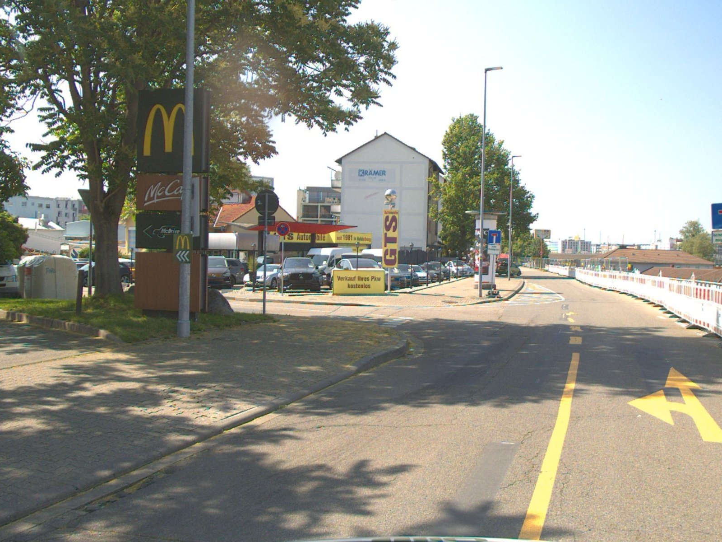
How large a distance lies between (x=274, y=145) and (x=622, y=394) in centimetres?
1238

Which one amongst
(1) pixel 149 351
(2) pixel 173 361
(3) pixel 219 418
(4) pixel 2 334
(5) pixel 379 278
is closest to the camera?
(3) pixel 219 418

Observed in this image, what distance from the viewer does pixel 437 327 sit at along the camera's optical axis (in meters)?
17.9

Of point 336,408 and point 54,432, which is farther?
point 336,408

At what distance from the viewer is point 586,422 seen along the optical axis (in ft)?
24.2

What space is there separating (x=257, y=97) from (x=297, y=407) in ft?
29.4

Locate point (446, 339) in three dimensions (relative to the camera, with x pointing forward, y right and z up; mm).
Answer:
(15455, 1815, -1390)

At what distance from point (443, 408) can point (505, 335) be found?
8231 millimetres

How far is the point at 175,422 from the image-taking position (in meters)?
7.17

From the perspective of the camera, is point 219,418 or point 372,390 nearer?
point 219,418

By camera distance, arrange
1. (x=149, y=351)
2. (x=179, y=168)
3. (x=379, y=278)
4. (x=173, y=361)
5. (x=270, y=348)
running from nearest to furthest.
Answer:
(x=173, y=361), (x=149, y=351), (x=270, y=348), (x=179, y=168), (x=379, y=278)

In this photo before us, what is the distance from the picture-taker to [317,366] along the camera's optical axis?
424 inches

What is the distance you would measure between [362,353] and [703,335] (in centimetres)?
856

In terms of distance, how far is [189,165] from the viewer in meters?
13.0

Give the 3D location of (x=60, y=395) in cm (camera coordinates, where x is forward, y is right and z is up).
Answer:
(783, -317, -126)

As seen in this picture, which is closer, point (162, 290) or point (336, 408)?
point (336, 408)

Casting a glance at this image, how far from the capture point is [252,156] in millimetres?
16902

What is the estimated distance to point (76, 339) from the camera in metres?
12.1

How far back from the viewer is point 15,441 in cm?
623

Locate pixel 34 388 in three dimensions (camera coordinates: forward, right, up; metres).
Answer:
(8.16, -3.58, -1.23)

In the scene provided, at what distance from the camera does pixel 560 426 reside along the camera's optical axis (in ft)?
23.3

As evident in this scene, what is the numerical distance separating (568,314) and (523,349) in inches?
401

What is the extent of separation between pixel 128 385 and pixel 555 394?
202 inches
